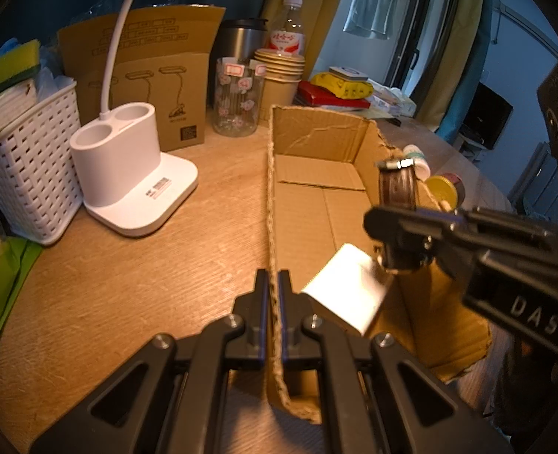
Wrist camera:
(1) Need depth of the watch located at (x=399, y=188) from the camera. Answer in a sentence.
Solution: Judging by eye, the watch located at (x=399, y=188) is 10.6 centimetres from the camera.
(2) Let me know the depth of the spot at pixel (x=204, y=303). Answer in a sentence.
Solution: Judging by eye, the spot at pixel (x=204, y=303) is 14.2 centimetres from the camera.
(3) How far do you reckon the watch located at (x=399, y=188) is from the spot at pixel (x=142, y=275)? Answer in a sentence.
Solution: In the real scene, the watch located at (x=399, y=188) and the spot at pixel (x=142, y=275) are separated by 17.6 centimetres, point to point.
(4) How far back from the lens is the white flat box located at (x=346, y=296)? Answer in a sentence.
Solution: The z-distance from the camera to the white flat box located at (x=346, y=296) is 12.7 centimetres.
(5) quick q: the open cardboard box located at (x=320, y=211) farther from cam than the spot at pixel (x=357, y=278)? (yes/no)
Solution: yes
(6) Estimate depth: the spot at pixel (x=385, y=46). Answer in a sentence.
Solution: The spot at pixel (x=385, y=46) lies at roughly 122.8 centimetres from the camera.
